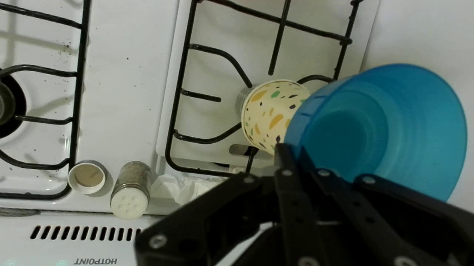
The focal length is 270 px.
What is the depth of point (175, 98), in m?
0.363
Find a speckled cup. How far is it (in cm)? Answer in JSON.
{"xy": [272, 111], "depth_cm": 24.7}
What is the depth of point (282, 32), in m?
0.370
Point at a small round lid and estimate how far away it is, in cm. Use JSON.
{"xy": [88, 178], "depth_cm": 36.8}
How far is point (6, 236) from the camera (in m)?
0.322
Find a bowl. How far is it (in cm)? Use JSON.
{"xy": [419, 118], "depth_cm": 19.2}
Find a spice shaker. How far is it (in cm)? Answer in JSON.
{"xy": [129, 199], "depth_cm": 30.4}
